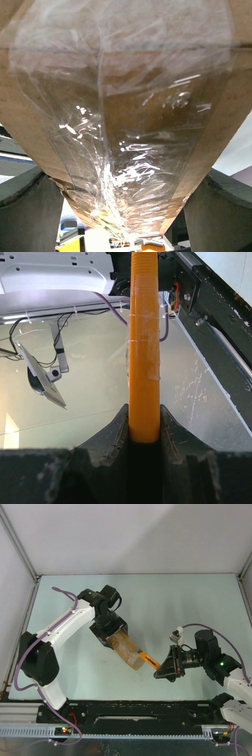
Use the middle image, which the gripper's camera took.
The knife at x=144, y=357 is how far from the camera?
4.5in
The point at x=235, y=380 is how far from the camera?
13.3in
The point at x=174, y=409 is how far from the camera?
24.7in
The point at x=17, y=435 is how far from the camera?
61.8in
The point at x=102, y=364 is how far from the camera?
57.2in
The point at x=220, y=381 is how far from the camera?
14.8in
